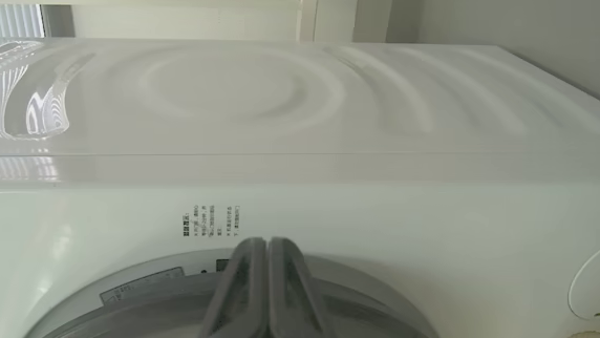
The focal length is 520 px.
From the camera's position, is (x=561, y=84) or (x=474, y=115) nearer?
(x=474, y=115)

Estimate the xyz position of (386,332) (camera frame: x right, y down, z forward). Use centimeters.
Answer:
(7.1, 13.8, 43.6)

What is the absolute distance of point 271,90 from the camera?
61.3 centimetres

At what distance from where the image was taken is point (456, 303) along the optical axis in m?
0.50

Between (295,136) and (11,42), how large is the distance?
48.1cm

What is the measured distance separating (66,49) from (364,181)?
0.49 metres

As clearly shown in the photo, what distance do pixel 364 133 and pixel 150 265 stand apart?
0.24m

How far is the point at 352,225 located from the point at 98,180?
0.698ft

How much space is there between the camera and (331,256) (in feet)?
1.48

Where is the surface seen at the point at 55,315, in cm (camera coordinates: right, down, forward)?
(-21.7, 12.8, 42.5)

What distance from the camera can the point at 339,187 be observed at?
0.42 m

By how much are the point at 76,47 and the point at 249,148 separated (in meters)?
0.39

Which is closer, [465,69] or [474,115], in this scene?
[474,115]

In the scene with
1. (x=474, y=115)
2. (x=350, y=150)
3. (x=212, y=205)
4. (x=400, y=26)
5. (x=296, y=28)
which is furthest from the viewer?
(x=296, y=28)

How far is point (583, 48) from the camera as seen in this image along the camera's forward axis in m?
0.71

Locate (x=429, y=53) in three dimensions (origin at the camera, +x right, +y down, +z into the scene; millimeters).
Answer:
(193, -177, 827)

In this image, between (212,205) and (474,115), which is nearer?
(212,205)

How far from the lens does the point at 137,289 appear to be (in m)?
0.42

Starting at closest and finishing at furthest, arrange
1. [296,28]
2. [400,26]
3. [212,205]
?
1. [212,205]
2. [400,26]
3. [296,28]

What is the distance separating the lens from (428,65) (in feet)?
2.49

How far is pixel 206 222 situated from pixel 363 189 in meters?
0.13

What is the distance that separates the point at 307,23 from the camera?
1.34 meters

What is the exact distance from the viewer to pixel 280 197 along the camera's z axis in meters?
0.42
